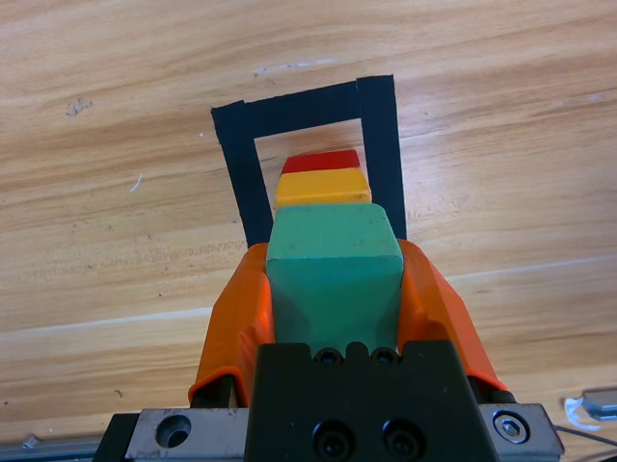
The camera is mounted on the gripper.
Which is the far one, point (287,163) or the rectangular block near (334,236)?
point (287,163)
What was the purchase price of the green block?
The photo cannot show that.
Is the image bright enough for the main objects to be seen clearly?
Yes, the scene is well lit and the main objects are clearly visible.
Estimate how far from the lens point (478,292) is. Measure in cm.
25
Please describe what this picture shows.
A gripper with orange fingers holds a green block above a wooden surface, with yellow and red blocks beyond it inside a black tape outline.
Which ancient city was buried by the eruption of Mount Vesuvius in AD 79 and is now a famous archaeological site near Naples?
Pompeii
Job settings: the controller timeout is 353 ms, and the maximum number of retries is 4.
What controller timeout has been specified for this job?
353 ms
